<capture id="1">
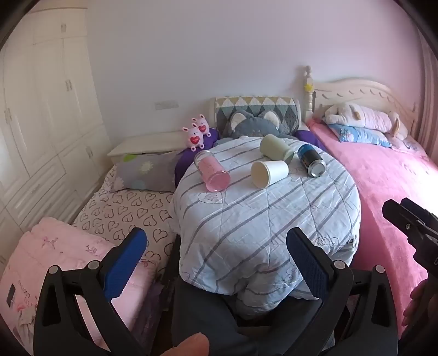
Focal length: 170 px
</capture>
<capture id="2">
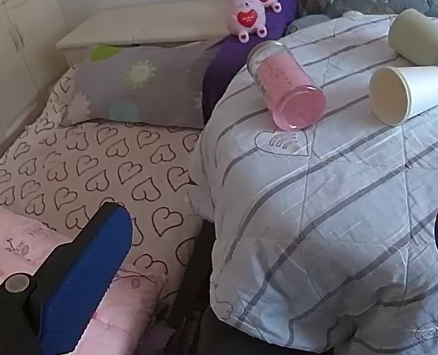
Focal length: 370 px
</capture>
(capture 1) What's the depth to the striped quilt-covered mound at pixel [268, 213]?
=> 14.5 in
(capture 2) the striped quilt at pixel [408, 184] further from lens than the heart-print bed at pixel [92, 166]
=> no
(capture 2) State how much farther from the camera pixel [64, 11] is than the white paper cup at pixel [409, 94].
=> 62.0 in
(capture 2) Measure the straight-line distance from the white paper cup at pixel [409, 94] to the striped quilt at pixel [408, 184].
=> 4.1 in
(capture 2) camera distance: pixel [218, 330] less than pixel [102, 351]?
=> yes
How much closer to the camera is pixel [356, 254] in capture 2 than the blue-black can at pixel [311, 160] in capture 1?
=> 4.6 in
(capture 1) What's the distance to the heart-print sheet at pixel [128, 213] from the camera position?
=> 40.2 in
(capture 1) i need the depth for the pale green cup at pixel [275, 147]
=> 20.5 in
